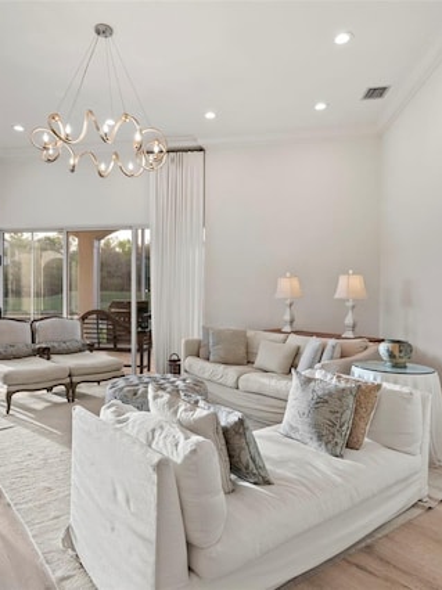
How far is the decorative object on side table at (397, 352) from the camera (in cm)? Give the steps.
Opposite edges: (378, 351), (412, 351)
True size ≈ 27.0 cm
Apparent size = 412 − 378 = 34 px
Focal length ≈ 420 px
Distance = focal length × true size / apparent size = 420 × 27.0 / 34 = 333.5 cm
